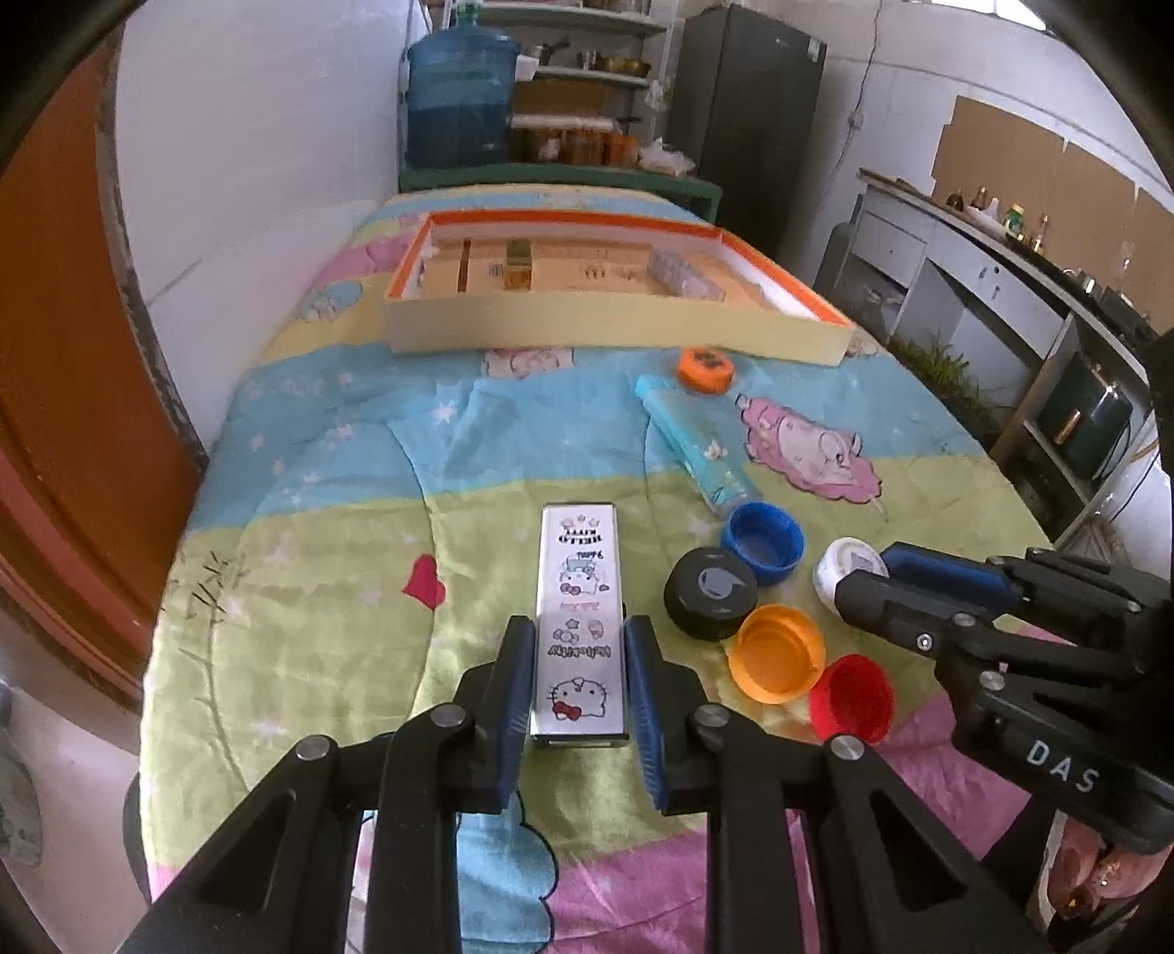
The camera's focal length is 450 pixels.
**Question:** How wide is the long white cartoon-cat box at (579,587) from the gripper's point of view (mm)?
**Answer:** 24

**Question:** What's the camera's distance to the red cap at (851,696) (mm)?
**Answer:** 118

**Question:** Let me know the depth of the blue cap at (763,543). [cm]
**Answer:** 15.9

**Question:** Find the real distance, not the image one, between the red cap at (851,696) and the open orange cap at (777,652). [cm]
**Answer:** 3.2

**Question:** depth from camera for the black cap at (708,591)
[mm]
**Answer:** 134

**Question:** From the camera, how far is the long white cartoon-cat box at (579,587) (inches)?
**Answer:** 4.9

